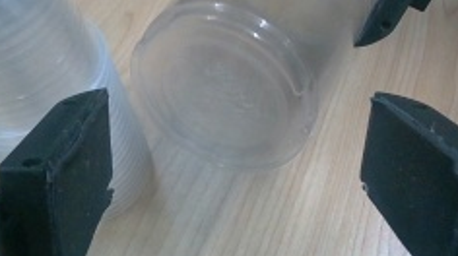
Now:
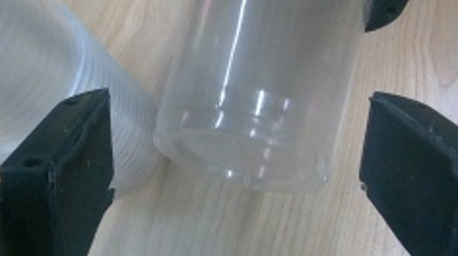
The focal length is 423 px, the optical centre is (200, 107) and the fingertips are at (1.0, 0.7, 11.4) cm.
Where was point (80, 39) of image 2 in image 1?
[102, 54]
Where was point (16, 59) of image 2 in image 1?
[46, 52]
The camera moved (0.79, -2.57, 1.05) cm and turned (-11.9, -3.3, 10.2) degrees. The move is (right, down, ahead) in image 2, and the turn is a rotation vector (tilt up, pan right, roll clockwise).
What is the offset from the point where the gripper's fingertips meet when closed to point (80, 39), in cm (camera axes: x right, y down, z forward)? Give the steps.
Same point in image 1: (102, 54)
Lens distortion: small
With the camera's turn undone = (102, 54) rotated by (11.9, 3.3, -10.2) degrees = (108, -20)
Parallax in y = -20 − 39 = -59 px
Pixels from centre = -20 − 107 = -127 px
Depth = (focal length × move down − pixels from centre × move ahead) ÷ parallax = (423 × (-2.57) − (-127) × 1.05) ÷ (-59) = (-1087.11 − (-133.35)) ÷ (-59) = -953.76 ÷ (-59) = 16.2 cm
Right of the camera = (x − centre x) × depth ÷ focal length = (80 − 200) × 16.2 ÷ 423 = -4.6 cm
Down from the camera = (y − centre y) × depth ÷ focal length = (39 − 107) × 16.2 ÷ 423 = -2.6 cm
From the fingertips = (right, down, depth) − fingertips = (-4.6, -2.6, 16.2) − (1.0, 0.7, 11.4) = (-5.6, -3.3, 4.8) cm
If I closed now, would that point be between the fingertips? no
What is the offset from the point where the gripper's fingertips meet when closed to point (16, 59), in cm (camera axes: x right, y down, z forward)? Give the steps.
Same point in image 1: (46, 52)
Lens distortion: small
With the camera's turn undone = (46, 52) rotated by (11.9, 3.3, -10.2) degrees = (52, -11)
Parallax in y = -11 − 59 = -70 px
Pixels from centre = -11 − 107 = -118 px
Depth = (focal length × move down − pixels from centre × move ahead) ÷ parallax = (423 × (-2.57) − (-118) × 1.05) ÷ (-70) = (-1087.11 − (-123.9)) ÷ (-70) = -963.21 ÷ (-70) = 13.8 cm
Right of the camera = (x − centre x) × depth ÷ focal length = (16 − 200) × 13.8 ÷ 423 = -6.0 cm
Down from the camera = (y − centre y) × depth ÷ focal length = (59 − 107) × 13.8 ÷ 423 = -1.6 cm
From the fingertips = (right, down, depth) − fingertips = (-6.0, -1.6, 13.8) − (1.0, 0.7, 11.4) = (-7.0, -2.3, 2.4) cm
If I closed now, would that point be between the fingertips? no
